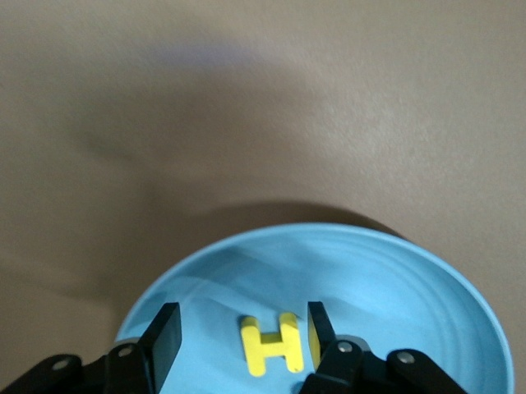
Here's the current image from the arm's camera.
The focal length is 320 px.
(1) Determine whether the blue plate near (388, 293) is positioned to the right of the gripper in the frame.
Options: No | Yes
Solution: Yes
